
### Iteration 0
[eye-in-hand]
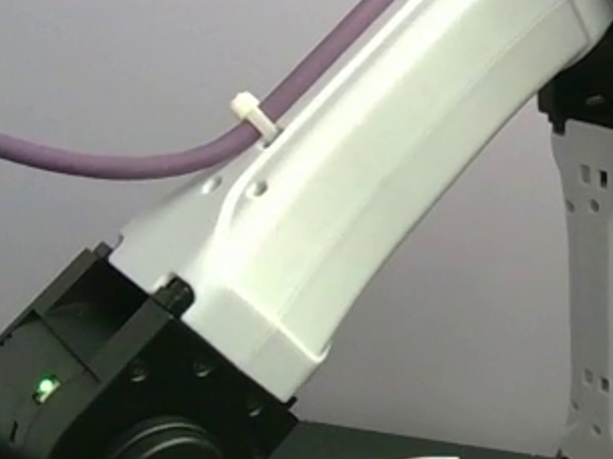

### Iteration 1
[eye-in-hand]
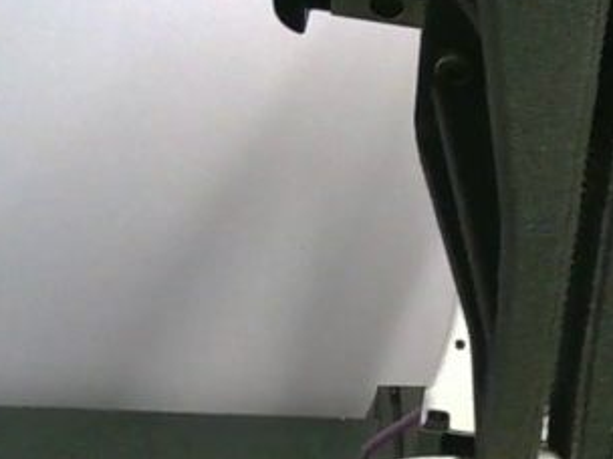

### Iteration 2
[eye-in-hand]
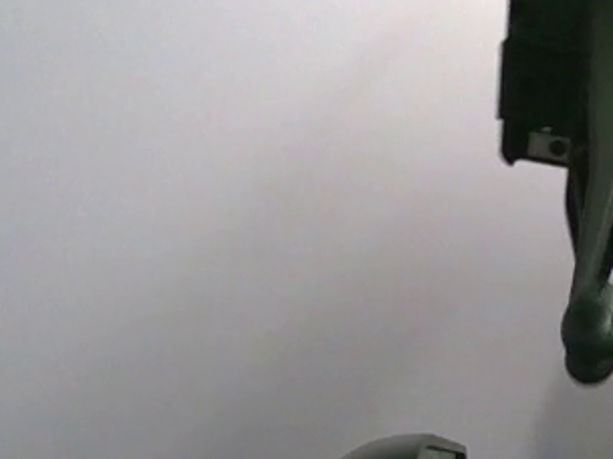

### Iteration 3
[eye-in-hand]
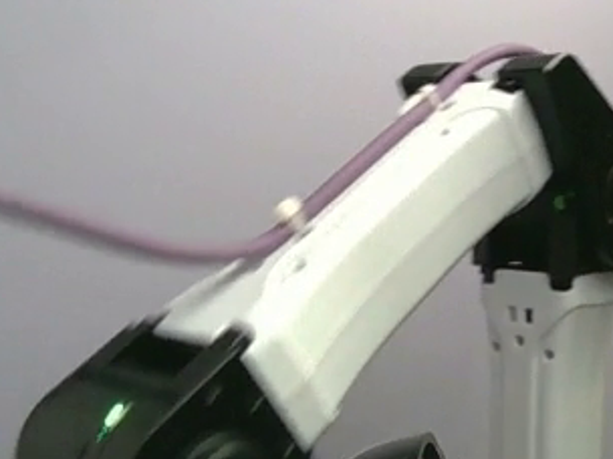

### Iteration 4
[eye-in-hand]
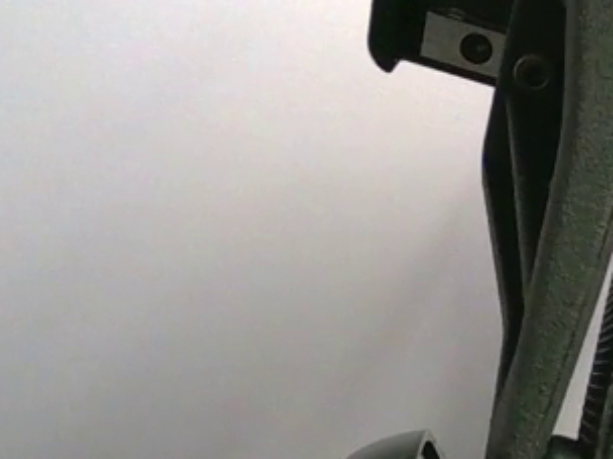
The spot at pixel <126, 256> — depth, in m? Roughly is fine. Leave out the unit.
0.75

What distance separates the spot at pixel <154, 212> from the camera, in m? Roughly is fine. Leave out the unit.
0.74

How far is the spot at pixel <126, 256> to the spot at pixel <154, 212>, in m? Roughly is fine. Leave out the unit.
0.04

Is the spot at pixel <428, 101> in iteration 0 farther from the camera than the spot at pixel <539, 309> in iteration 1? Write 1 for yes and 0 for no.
1

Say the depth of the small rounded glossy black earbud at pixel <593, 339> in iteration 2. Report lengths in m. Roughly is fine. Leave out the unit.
0.19

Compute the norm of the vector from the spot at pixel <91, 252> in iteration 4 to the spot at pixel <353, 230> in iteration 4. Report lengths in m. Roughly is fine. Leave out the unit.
0.21

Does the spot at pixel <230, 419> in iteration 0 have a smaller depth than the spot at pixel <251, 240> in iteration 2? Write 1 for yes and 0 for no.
1

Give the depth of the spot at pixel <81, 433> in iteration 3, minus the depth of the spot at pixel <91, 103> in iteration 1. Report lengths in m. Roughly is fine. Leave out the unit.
-0.45

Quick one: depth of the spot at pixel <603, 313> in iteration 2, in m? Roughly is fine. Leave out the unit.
0.19

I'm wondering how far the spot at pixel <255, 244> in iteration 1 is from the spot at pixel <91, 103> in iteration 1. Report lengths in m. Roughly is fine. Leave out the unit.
0.16

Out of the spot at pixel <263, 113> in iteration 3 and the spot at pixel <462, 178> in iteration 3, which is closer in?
spot at pixel <462, 178> in iteration 3

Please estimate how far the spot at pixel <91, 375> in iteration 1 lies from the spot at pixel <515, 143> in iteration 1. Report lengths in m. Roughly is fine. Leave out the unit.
0.74

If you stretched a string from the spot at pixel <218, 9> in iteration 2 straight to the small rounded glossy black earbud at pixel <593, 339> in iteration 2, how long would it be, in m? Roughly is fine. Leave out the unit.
0.59

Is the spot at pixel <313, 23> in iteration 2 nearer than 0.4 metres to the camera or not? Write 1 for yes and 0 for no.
0

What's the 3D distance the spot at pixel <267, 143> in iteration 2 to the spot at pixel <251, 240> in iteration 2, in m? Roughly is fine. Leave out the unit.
0.08

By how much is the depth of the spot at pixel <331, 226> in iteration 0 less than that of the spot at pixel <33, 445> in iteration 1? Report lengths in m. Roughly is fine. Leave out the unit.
0.43

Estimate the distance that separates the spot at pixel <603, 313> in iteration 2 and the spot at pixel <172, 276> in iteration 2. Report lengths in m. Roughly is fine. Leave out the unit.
0.60

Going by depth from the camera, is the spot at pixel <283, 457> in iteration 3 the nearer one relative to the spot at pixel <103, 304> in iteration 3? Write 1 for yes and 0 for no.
1

